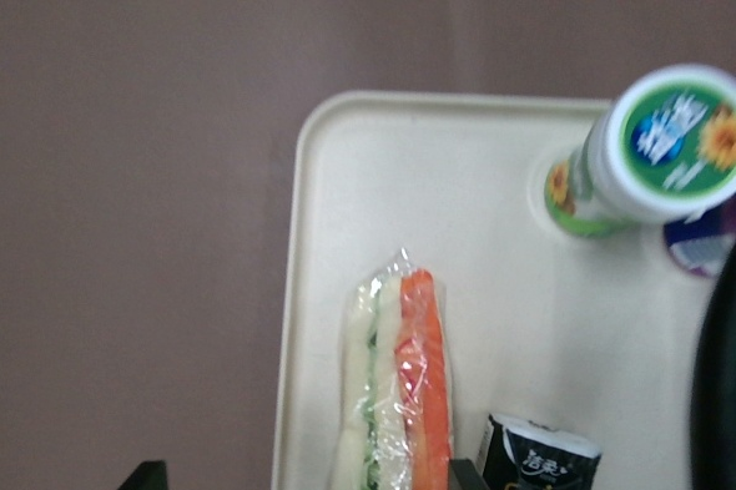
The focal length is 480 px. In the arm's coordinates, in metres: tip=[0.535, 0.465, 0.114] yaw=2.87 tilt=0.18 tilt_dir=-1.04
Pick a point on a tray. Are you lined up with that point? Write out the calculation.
Tray: at (487, 301)
Where the gripper would land: (338, 419)
Offset right in the picture ≈ 0.075 m
Offset up in the picture ≈ 0.051 m
Picture right, in the arm's axes = (cos(yaw), sin(yaw)) = (cos(2.87), sin(2.87)) = (-0.963, 0.268)
Picture up, in the arm's axes = (-sin(yaw), cos(yaw)) = (-0.268, -0.963)
Move = offset right · picture right + offset up · picture up = 0.075 · (-0.963, 0.268) + 0.051 · (-0.268, -0.963) = (-0.086, -0.029) m
New position = tip + move = (0.535, 0.465) + (-0.086, -0.029) = (0.449, 0.436) m
Length of the move = √((-0.086)² + (-0.029)²) = 0.091 m
Lined up (within 0.02 m)? 0.091 ≥ 0.02, so no
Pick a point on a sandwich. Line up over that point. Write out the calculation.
Sandwich: at (393, 413)
Where the gripper would land: (338, 419)
Offset right in the picture ≈ 0.025 m
Offset up in the picture ≈ 0.004 m
Picture right, in the arm's axes = (cos(yaw), sin(yaw)) = (cos(2.87), sin(2.87)) = (-0.963, 0.268)
Picture up, in the arm's axes = (-sin(yaw), cos(yaw)) = (-0.268, -0.963)
Move = offset right · picture right + offset up · picture up = 0.025 · (-0.963, 0.268) + 0.004 · (-0.268, -0.963) = (-0.025, 0.003) m
New position = tip + move = (0.535, 0.465) + (-0.025, 0.003) = (0.510, 0.468) m
Length of the move = √((-0.025)² + 0.003²) = 0.025 m
Lined up before the move (within 0.02 m)? 0.025 ≥ 0.02, so no
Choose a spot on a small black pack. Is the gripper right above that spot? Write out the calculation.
Small black pack: at (539, 471)
Where the gripper would land: (338, 419)
Offset right in the picture ≈ 0.094 m
Offset up in the picture ≈ -0.032 m
Picture right, in the arm's axes = (cos(yaw), sin(yaw)) = (cos(2.87), sin(2.87)) = (-0.963, 0.268)
Picture up, in the arm's axes = (-sin(yaw), cos(yaw)) = (-0.268, -0.963)
Move = offset right · picture right + offset up · picture up = 0.094 · (-0.963, 0.268) + (-0.032) · (-0.268, -0.963) = (-0.082, 0.056) m
New position = tip + move = (0.535, 0.465) + (-0.082, 0.056) = (0.453, 0.521) m
Length of the move = √((-0.082)² + 0.056²) = 0.099 m
Lined up (within 0.02 m)? 0.099 ≥ 0.02, so no
